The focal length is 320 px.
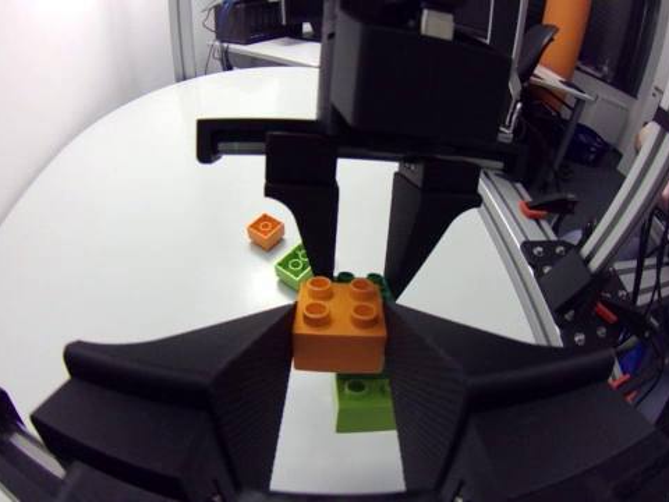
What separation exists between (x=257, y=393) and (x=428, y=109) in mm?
79

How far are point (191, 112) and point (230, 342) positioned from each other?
719 mm

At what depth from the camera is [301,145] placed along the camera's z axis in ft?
0.393

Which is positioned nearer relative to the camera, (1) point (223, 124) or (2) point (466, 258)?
(1) point (223, 124)

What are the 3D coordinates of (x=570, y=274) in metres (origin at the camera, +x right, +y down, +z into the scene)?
(0.234, 0.028, 0.250)

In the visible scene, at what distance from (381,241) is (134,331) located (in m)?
0.300

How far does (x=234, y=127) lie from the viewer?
12.5 cm

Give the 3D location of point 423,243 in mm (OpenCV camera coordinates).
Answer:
(42, -3, 146)

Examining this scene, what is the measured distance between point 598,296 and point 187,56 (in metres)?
1.090

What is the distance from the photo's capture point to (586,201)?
165.8cm

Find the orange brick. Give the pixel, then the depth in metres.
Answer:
[340, 324], 0.104 metres

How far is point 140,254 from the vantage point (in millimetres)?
344

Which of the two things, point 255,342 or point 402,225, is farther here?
point 402,225

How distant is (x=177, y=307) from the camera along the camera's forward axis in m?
0.301

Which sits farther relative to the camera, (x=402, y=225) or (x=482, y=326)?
(x=482, y=326)

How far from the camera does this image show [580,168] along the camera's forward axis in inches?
77.58

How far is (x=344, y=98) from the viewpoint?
78 millimetres

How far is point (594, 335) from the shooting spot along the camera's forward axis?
23.9 cm
